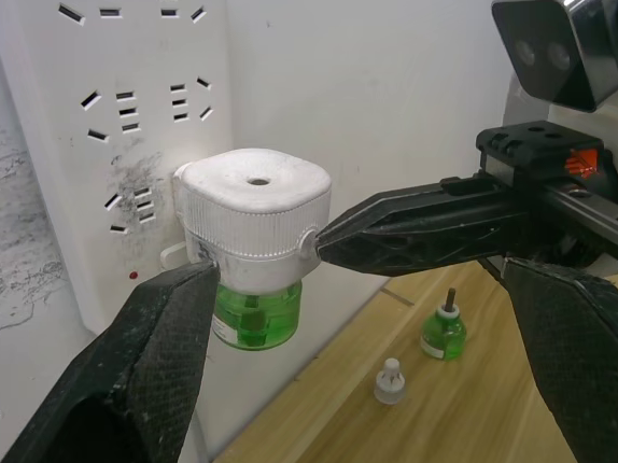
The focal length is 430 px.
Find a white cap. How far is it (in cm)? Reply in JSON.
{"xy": [389, 391], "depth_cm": 37.6}
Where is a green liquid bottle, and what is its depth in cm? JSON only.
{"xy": [253, 323], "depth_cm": 17.7}
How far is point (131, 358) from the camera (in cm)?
6.2
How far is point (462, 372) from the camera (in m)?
0.408
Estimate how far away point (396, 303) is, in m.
0.508
